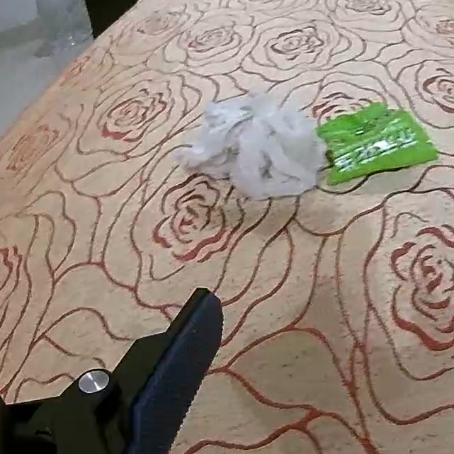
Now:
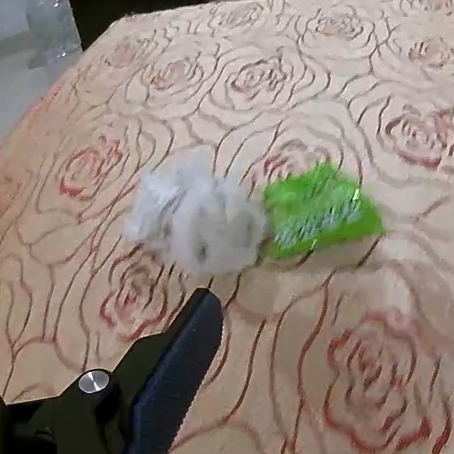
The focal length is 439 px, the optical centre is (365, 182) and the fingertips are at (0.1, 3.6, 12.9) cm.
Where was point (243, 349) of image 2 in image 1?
[307, 261]
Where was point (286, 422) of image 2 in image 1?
[354, 325]
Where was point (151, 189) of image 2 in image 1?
[216, 114]
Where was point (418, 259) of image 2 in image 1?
out of view
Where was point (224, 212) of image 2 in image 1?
[292, 132]
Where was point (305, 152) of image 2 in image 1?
[350, 101]
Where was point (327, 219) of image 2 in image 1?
[384, 147]
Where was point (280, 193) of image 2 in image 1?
[333, 130]
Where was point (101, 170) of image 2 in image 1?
[146, 116]
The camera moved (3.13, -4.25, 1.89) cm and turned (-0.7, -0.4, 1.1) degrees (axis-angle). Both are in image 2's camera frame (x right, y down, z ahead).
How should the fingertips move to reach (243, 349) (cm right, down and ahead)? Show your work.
Same point in image 1: (307, 261)
Lens distortion: too large to triangulate
Depth by eye ≈ 18.8 cm
Right of the camera ≈ -5.7 cm
Down from the camera ≈ 7.8 cm
Offset = (right, down, depth) - fingertips = (-5.7, 7.8, 18.8) - (0.1, 3.6, 12.9) = (-5.8, 4.2, 5.9) cm
Is that point where the fingertips would close? no
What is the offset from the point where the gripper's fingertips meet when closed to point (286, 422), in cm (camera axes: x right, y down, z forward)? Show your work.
Same point in image 1: (354, 325)
Lens distortion: too large to triangulate
Depth by eye ≈ 16.3 cm
Right of the camera ≈ -3.3 cm
Down from the camera ≈ 10.1 cm
Offset = (right, down, depth) - fingertips = (-3.3, 10.1, 16.3) - (0.1, 3.6, 12.9) = (-3.4, 6.5, 3.4) cm
Is that point where the fingertips would close? no
